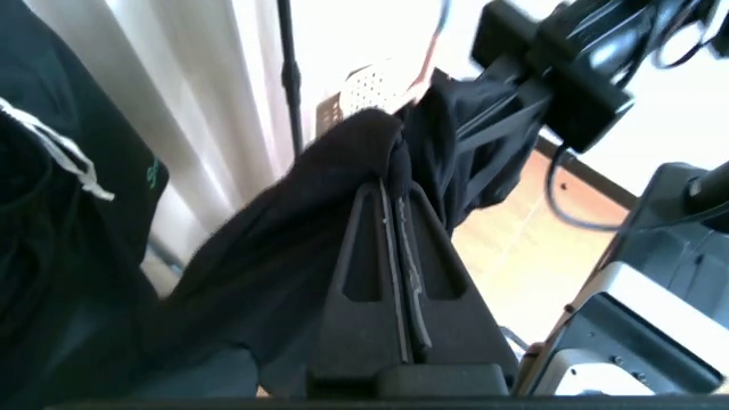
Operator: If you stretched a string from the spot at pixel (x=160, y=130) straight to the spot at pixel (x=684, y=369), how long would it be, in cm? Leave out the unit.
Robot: 88.0
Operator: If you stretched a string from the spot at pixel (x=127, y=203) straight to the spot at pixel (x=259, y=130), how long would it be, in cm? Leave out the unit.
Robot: 50.5
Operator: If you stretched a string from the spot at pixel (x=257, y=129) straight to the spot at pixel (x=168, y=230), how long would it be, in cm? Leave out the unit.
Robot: 36.8
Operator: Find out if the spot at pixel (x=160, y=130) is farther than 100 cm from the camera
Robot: No.
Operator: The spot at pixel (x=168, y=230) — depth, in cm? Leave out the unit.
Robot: 99.4
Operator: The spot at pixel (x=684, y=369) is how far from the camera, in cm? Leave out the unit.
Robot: 40.9
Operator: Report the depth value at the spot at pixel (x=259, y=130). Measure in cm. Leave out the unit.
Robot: 101.4
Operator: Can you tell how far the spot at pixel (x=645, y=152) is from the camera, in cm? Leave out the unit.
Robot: 139.4
